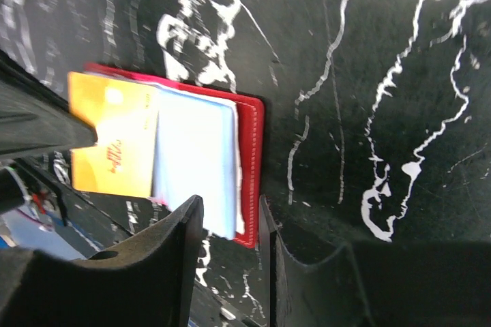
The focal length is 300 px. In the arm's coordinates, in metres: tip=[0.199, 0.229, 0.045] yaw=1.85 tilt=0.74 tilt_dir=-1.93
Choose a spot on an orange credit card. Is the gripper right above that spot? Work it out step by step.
Orange credit card: at (112, 103)
Spot straight below the gripper: (264, 175)
Offset right in the image ≈ -0.097 m
Offset up in the image ≈ 0.035 m
Image right, in the arm's axes = (cos(yaw), sin(yaw)) = (cos(1.85), sin(1.85)) = (-0.276, 0.961)
Image up, in the arm's axes = (-sin(yaw), cos(yaw)) = (-0.961, -0.276)
Move = offset right × image right + offset up × image up = -0.097 × (-0.276, 0.961) + 0.035 × (-0.961, -0.276) = (-0.007, -0.103) m
New position = tip + move = (0.199, 0.229) + (-0.007, -0.103) = (0.192, 0.126) m
Length of the move = √((-0.007)² + (-0.103)²) = 0.103 m
Lined up (within 0.02 m)? 0.103 ≥ 0.02, so no
